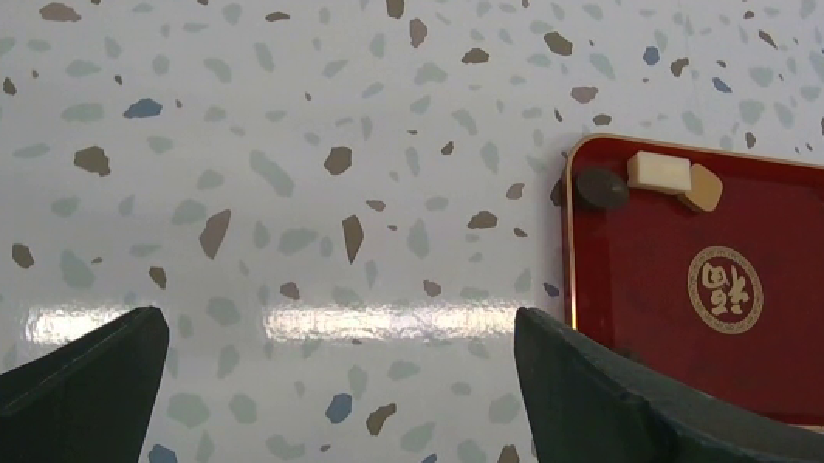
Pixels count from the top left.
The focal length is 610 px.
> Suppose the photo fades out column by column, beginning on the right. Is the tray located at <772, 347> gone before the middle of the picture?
Yes
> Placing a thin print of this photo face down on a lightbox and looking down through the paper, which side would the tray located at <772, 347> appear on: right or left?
Left
